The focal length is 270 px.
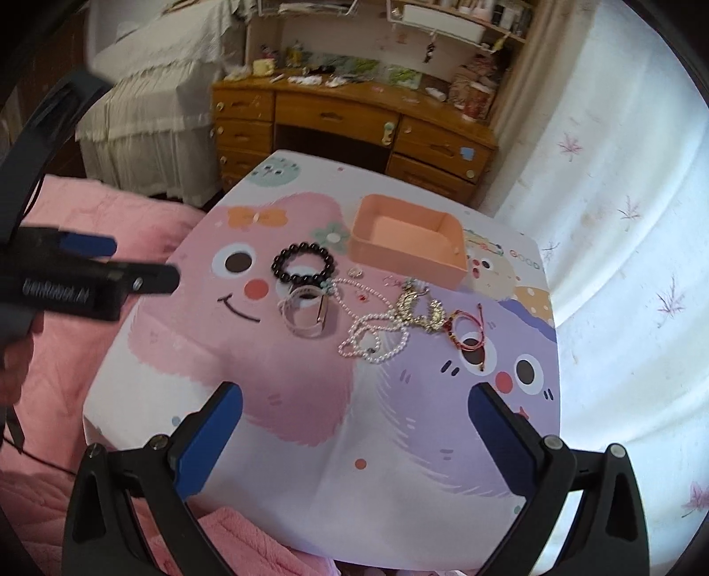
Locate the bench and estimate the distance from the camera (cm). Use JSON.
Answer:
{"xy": [310, 443], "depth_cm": 25.9}

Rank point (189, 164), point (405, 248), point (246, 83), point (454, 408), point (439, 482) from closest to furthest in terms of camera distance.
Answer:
point (439, 482) → point (454, 408) → point (405, 248) → point (246, 83) → point (189, 164)

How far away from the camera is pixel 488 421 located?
0.090 meters

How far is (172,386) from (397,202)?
433 mm

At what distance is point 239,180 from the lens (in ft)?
3.815

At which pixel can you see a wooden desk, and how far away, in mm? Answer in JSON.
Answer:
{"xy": [350, 120], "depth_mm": 805}

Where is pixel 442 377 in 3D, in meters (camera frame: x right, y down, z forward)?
(0.108, 0.091, 0.323)

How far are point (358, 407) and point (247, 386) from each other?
128mm

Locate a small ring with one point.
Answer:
(355, 271)

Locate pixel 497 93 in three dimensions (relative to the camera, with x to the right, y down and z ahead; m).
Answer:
(0.623, -0.931, 0.795)

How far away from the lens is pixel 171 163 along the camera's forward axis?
3.356 feet

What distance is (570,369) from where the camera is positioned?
329 millimetres

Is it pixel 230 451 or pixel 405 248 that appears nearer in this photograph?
pixel 230 451

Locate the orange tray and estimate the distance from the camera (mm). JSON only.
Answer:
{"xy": [406, 262], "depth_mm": 375}

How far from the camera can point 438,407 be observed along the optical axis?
0.301m

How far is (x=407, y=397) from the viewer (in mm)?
303

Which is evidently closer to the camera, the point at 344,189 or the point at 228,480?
the point at 228,480

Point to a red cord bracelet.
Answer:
(470, 330)

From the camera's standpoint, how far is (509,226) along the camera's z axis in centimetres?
59.4

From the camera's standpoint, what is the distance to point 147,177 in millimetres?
1110

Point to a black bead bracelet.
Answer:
(304, 266)

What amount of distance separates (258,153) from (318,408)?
114.8 centimetres

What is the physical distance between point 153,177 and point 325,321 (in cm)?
157.0
